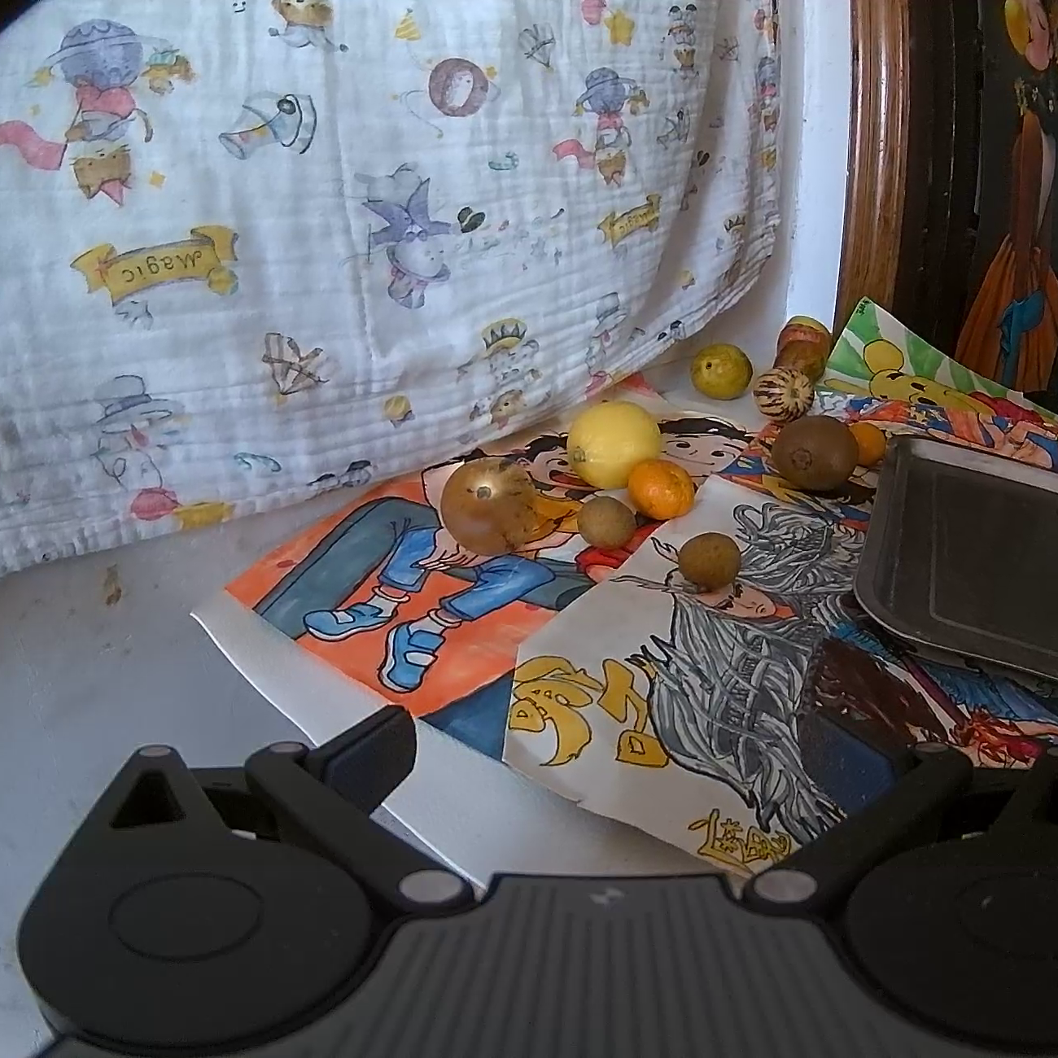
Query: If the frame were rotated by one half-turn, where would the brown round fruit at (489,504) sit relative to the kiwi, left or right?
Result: right
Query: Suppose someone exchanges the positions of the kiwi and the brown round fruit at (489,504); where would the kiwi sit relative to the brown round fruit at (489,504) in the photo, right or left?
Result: left
